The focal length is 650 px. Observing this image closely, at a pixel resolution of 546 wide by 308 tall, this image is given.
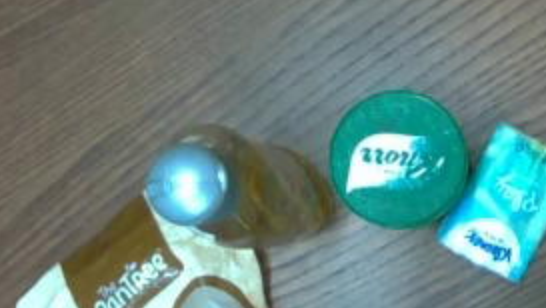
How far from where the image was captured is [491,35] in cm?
37.6

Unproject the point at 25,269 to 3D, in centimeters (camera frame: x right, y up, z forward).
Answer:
(-16.5, -7.8, 44.4)

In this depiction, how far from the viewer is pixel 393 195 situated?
296 millimetres

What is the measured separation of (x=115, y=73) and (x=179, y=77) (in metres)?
0.045

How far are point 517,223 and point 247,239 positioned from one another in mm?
149

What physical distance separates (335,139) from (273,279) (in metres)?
0.126

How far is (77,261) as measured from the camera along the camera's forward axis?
40.6cm

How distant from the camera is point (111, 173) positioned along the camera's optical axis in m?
0.433

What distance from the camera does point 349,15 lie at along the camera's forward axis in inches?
15.73

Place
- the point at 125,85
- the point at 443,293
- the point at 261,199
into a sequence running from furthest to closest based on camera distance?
the point at 125,85 > the point at 443,293 > the point at 261,199

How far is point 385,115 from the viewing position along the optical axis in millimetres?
301

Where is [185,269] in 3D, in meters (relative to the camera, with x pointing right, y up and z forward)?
(-0.049, -0.066, 0.373)

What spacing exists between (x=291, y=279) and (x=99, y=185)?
142 mm

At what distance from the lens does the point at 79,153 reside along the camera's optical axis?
17.35 inches

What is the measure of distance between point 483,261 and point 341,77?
13.9 centimetres

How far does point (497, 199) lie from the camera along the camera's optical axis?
1.119 ft

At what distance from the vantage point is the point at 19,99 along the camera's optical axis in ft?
1.496

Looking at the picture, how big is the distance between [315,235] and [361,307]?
0.169 feet

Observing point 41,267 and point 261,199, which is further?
point 41,267

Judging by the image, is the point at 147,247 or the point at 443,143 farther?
the point at 147,247

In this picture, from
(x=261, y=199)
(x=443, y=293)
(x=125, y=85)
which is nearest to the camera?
(x=261, y=199)

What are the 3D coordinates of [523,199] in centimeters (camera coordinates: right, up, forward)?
(13.5, -2.4, 33.7)
